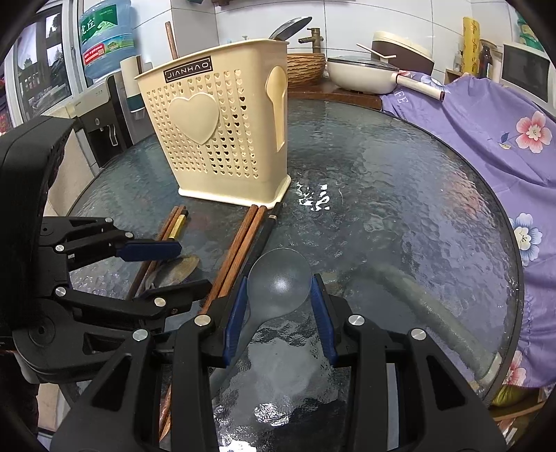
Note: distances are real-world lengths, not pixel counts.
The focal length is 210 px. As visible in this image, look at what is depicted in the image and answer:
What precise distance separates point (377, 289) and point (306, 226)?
0.280 feet

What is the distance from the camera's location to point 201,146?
0.183m

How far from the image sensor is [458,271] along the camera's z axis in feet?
0.465

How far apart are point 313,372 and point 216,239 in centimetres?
14.0

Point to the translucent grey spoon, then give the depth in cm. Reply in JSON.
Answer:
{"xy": [280, 278], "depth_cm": 11.4}

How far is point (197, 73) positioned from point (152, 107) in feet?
0.235

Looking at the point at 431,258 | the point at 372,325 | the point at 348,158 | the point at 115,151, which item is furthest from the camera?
the point at 115,151

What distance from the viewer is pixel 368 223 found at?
0.634 ft

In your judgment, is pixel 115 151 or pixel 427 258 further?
pixel 115 151

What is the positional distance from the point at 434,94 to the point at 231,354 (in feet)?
2.592

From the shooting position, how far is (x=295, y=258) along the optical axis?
0.120 m

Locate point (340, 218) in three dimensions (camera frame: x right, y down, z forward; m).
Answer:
(0.061, -0.006, 0.200)

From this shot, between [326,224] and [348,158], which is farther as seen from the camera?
[348,158]

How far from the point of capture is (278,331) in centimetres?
13.1

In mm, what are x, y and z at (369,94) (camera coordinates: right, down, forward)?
(335, -474, 624)

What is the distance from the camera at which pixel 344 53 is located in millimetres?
798

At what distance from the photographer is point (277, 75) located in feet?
0.459

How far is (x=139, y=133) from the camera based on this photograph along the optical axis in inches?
28.28
